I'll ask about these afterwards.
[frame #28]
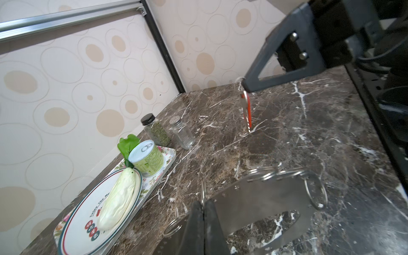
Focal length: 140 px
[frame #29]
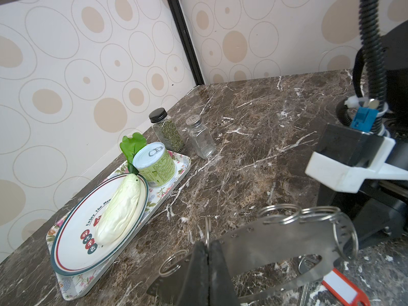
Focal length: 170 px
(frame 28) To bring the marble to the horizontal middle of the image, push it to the left.
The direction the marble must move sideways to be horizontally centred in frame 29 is left.
